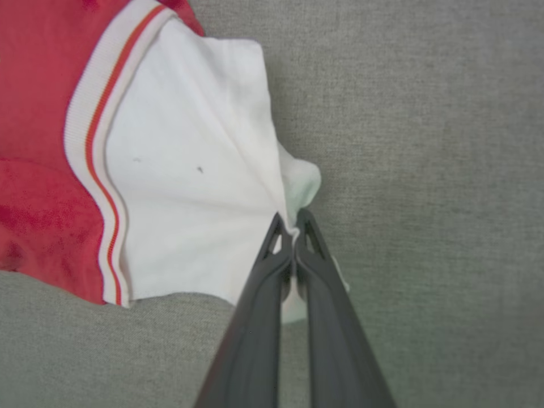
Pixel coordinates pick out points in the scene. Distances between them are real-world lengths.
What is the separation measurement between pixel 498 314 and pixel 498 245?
31 millimetres

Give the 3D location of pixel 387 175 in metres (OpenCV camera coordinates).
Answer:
(0.054, -0.014, 0.126)

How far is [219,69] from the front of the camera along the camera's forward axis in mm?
112

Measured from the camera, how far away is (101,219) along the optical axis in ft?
0.48

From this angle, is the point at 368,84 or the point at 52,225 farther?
the point at 52,225

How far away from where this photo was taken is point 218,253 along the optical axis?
12.7 centimetres

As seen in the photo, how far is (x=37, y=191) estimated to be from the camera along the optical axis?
155mm

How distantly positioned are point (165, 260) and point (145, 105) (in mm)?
72

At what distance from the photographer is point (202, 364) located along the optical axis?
144mm

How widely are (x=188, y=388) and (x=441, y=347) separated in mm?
127

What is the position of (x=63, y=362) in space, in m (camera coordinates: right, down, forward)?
(-0.124, 0.094, 0.167)

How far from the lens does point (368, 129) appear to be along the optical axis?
0.13 metres

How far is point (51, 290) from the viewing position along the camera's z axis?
0.17 meters

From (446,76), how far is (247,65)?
9.3cm

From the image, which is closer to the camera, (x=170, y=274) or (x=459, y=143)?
(x=459, y=143)

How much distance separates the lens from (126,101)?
12.2 centimetres

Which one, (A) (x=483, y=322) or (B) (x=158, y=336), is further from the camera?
(B) (x=158, y=336)

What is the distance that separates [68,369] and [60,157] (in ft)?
0.41

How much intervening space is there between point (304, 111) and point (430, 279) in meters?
0.10

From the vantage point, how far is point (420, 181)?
123 millimetres

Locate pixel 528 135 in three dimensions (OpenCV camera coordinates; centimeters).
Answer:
(11.6, -3.1, 11.4)
